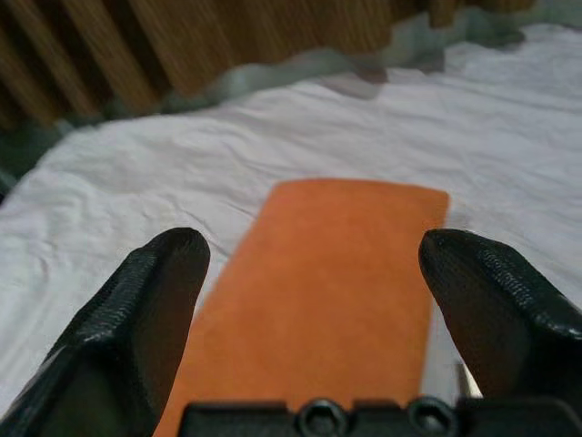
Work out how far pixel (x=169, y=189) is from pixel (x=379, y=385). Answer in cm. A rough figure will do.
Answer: 54
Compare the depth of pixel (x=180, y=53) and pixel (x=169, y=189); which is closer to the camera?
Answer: pixel (x=169, y=189)
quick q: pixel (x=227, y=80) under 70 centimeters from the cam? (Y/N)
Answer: N
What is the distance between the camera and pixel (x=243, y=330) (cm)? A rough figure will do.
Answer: 29
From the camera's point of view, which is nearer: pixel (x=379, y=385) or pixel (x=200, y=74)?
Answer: pixel (x=379, y=385)
